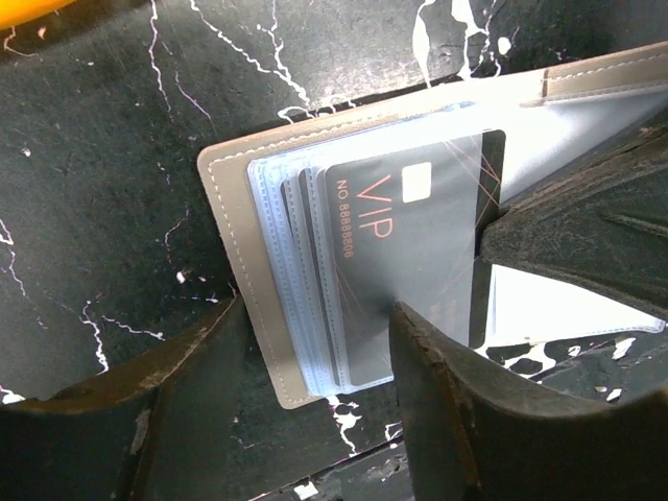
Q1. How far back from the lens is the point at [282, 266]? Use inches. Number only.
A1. 5.5

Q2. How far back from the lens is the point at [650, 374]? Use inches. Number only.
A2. 9.3

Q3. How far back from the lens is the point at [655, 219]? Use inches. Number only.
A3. 4.5

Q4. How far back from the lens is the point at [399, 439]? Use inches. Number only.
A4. 8.1

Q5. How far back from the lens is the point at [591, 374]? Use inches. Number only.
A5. 8.7

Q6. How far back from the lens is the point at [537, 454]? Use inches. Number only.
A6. 1.9

